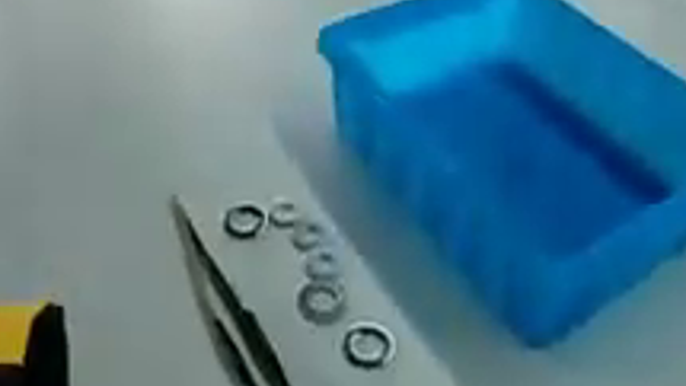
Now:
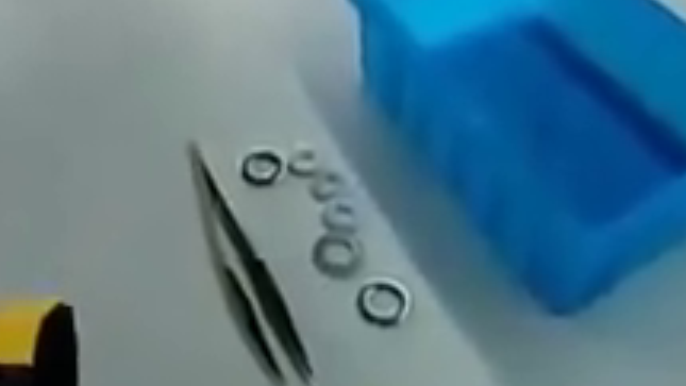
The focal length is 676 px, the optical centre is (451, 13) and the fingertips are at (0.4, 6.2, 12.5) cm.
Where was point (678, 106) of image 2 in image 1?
[645, 139]
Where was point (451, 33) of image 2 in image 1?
[423, 80]
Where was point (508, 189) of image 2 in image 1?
[484, 229]
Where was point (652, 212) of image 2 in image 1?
[624, 242]
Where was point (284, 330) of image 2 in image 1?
[274, 377]
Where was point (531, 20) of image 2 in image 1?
[501, 63]
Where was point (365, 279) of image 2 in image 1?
[349, 324]
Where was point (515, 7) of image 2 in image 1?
[484, 52]
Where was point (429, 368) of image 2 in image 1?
out of view
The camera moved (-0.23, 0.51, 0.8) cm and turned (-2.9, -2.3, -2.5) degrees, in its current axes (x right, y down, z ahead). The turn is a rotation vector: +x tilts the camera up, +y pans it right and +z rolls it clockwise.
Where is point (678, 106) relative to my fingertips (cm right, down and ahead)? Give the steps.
Same point in image 1: (645, 139)
Lens distortion: too large to triangulate
Depth ≈ 29.1 cm
Right of the camera ≈ 10.2 cm
Down from the camera ≈ 4.2 cm
From the fingertips = (right, down, depth) - fingertips = (10.2, 4.2, 29.1) - (0.4, 6.2, 12.5) = (9.8, -2.0, 16.6) cm
Between the fingers? no
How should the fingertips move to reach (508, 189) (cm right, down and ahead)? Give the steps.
Same point in image 1: (484, 229)
Lens distortion: small
Without the rotation = (484, 229) rotated by (2.9, 2.3, 2.5) degrees = (502, 194)
Disparity in x = 502 - 508 = -6 px, too small to triangulate
Depth ≈ 21.8 cm
Right of the camera = (x - centre x) * depth / focal length = (508 - 451) * 21.8 / 676 = 1.8 cm
Down from the camera = (y - centre y) * depth / focal length = (189 - 13) * 21.8 / 676 = 5.7 cm
From the fingertips = (right, down, depth) - fingertips = (1.8, 5.7, 21.8) - (0.4, 6.2, 12.5) = (1.4, -0.5, 9.3) cm
Between the fingers? no
